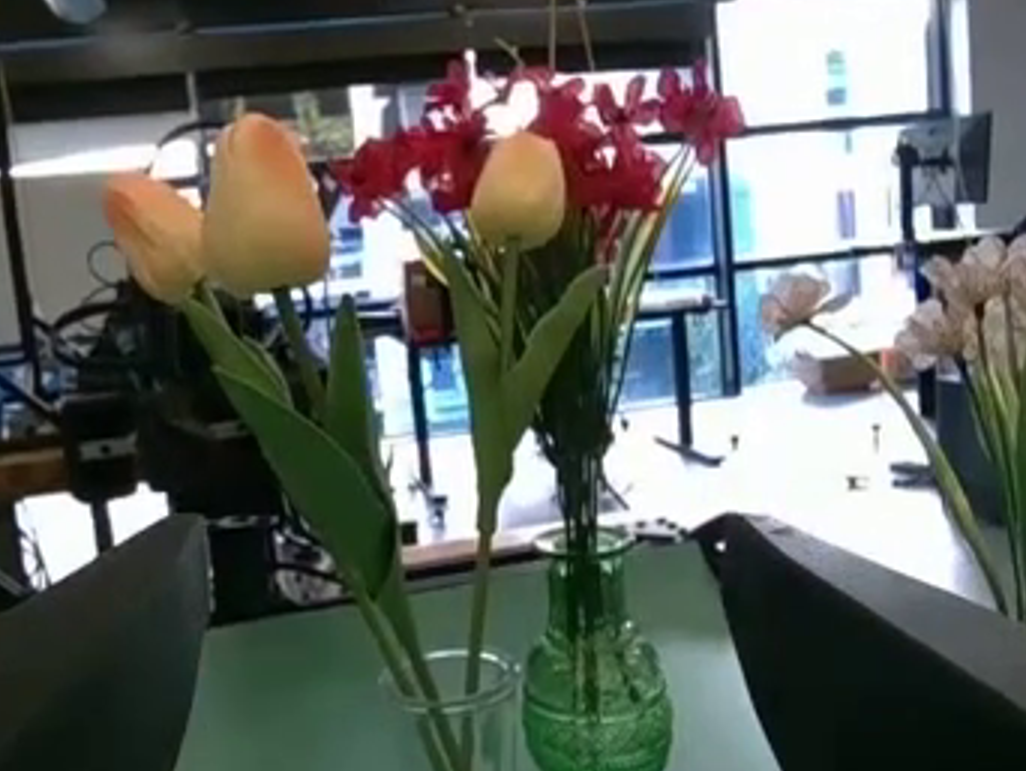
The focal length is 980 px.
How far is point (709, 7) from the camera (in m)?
4.75
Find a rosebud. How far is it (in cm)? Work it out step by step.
Position in the image: (151, 217)
Opposite edges: (131, 175), (190, 293)
Apparent span = sqrt((190 - 131)^2 + (293 - 175)^2) = 132 px
Physical span ≈ 4.5 cm
Depth = focal length * physical span / apparent span = 980 * 4.5 / 132 = 33.4 cm
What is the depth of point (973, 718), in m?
0.07
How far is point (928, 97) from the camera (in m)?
4.67
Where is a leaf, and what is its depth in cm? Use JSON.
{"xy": [553, 334], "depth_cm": 34.3}
